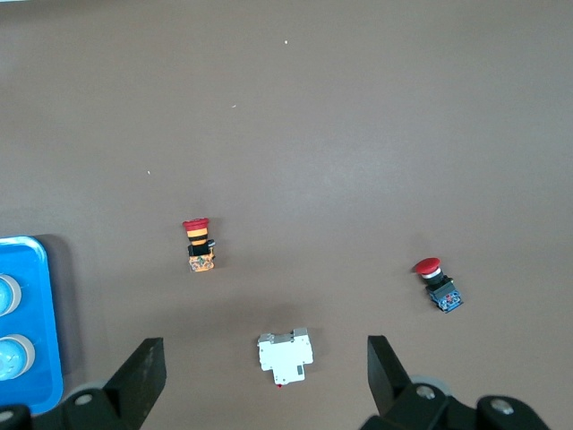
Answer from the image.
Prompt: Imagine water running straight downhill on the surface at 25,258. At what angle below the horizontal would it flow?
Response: 2 degrees

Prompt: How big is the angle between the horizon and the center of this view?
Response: 89 degrees

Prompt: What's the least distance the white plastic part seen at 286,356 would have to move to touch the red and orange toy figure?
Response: 0.125m

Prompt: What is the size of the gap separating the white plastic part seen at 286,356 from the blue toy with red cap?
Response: 0.186m

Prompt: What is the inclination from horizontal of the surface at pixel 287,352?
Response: 1 degree

